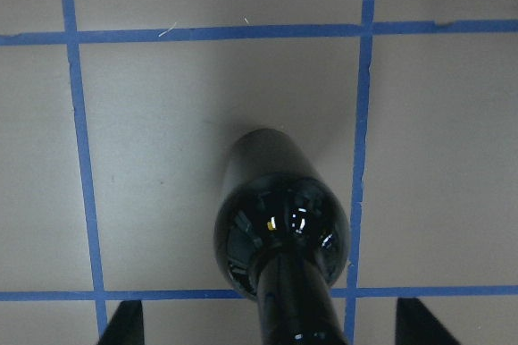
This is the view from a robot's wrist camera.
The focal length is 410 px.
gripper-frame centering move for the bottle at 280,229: 0.9 cm right, 2.1 cm up.
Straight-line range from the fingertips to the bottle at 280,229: 4.2 cm.
